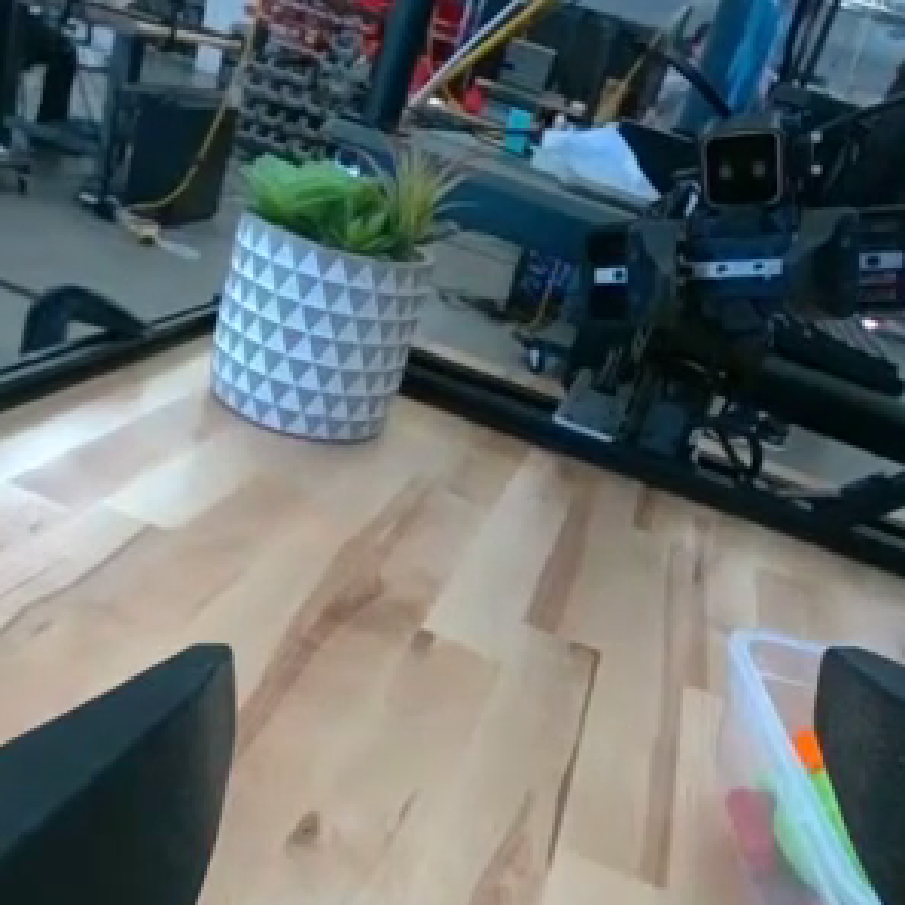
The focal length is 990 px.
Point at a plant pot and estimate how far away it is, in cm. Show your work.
Location: (321, 306)
Opposite edges: (219, 311), (405, 360)
Span in pixels = sqrt((405 - 219)^2 + (360 - 311)^2) = 192 px
Actual span: about 11.8 cm
Depth = focal length * actual span / span in pixels = 990 * 11.8 / 192 = 60.8 cm
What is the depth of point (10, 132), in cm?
405.7
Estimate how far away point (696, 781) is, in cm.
41.0
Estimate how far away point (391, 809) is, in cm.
34.5
